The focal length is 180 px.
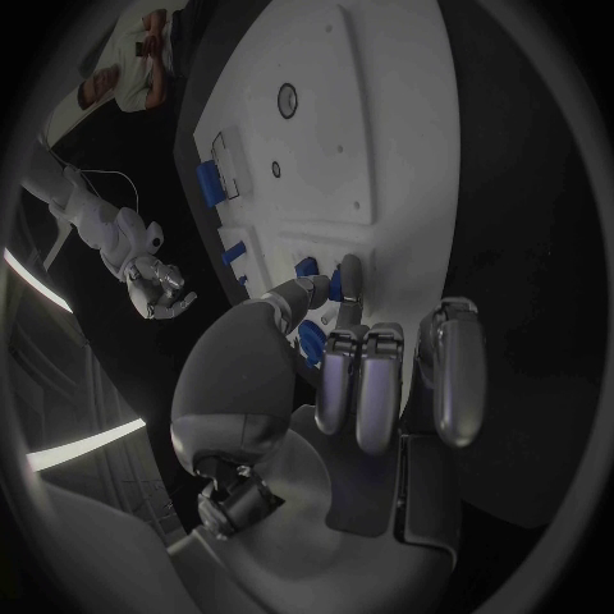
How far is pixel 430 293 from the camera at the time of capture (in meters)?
0.102

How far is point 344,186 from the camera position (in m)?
0.102

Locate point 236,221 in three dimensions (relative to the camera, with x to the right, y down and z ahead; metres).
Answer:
(-0.127, -0.120, 0.273)

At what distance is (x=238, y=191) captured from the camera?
0.587ft

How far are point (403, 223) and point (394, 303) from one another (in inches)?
2.10

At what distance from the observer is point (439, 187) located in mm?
69

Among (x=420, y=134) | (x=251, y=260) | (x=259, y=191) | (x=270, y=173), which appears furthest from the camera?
(x=251, y=260)

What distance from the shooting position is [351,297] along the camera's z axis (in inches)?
4.98

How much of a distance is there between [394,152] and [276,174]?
104mm

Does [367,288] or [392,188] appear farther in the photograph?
[367,288]

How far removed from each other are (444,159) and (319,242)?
0.350 feet

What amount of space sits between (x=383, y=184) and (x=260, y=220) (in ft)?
0.555

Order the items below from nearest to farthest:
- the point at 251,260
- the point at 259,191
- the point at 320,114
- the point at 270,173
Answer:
the point at 320,114, the point at 270,173, the point at 259,191, the point at 251,260

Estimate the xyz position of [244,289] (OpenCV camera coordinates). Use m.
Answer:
(-0.173, -0.040, 0.449)

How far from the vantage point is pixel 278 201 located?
156mm

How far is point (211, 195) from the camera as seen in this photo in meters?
0.232

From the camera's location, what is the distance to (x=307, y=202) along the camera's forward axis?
0.132 meters

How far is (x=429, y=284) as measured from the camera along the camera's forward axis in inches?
3.94

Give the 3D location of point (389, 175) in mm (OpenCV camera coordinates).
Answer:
(47, -63, 86)

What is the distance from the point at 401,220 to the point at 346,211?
3.7cm

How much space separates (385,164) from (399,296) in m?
0.076

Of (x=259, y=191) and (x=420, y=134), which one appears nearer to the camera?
(x=420, y=134)
